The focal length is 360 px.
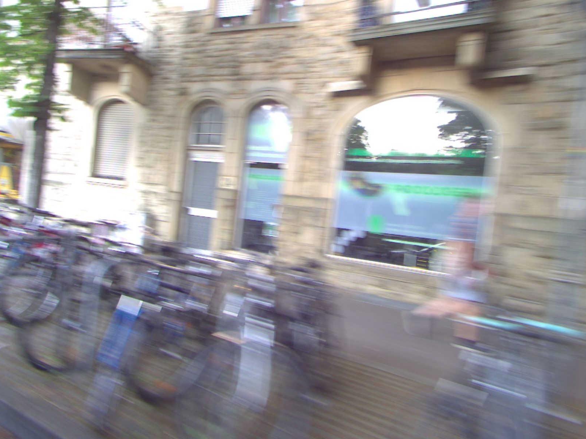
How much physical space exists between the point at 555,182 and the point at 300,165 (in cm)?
445

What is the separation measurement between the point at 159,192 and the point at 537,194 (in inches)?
311

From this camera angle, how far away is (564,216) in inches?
213

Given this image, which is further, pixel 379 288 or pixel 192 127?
pixel 192 127

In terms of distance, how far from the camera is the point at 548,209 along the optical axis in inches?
218

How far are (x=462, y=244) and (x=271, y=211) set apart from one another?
15.2ft

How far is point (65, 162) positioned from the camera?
9885 millimetres

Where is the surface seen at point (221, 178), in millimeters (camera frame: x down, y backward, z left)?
(-896, -8345, 1652)

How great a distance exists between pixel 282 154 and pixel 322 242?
212 centimetres

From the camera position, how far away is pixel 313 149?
7.55m

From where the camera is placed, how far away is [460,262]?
4191 millimetres

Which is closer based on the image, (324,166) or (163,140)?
(324,166)

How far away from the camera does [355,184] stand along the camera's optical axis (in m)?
7.09

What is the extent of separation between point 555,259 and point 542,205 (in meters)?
0.82

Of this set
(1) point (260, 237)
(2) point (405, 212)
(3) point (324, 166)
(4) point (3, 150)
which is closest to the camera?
(2) point (405, 212)

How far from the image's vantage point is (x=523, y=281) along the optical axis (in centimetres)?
560

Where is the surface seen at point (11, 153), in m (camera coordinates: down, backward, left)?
(-2.25, -13.04, 9.98)

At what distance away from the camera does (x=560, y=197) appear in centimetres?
546

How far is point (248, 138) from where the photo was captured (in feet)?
27.5

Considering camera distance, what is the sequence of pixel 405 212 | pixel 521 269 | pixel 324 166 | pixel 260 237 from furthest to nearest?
pixel 260 237
pixel 324 166
pixel 405 212
pixel 521 269

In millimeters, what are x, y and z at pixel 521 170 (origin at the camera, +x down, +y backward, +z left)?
(-753, -5740, -3661)

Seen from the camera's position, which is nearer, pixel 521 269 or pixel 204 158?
pixel 521 269

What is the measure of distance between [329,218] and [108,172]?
623 cm
